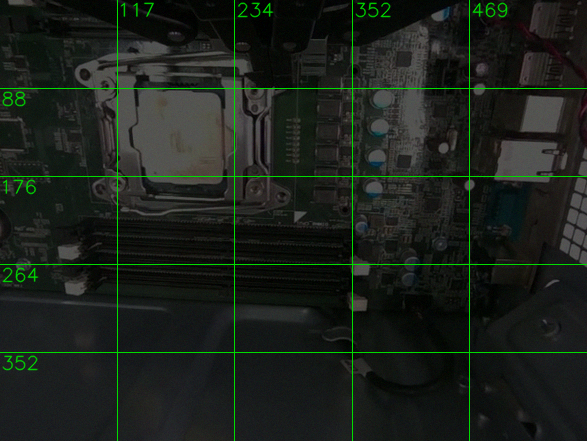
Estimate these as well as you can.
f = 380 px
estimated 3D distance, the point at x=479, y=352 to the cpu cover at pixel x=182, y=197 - 152mm.
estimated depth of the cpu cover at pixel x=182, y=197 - 189mm.
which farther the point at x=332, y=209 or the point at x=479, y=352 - The point at x=332, y=209.
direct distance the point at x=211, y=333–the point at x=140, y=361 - 36mm.
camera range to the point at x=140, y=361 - 170mm.
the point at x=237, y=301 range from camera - 212mm.
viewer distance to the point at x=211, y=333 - 192mm.
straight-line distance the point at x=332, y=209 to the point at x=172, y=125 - 87mm.
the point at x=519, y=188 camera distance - 174mm.
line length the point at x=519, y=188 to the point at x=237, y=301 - 154mm.
